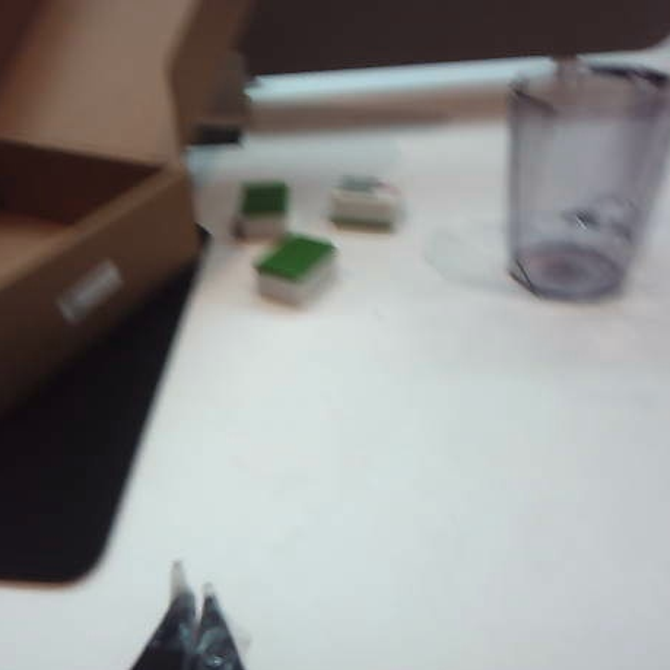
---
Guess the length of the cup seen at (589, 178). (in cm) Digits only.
12.4
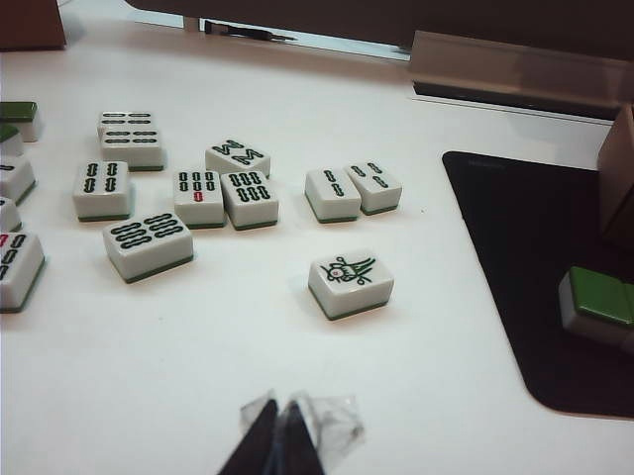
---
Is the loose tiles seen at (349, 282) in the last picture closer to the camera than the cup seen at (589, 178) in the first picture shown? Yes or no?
Yes.
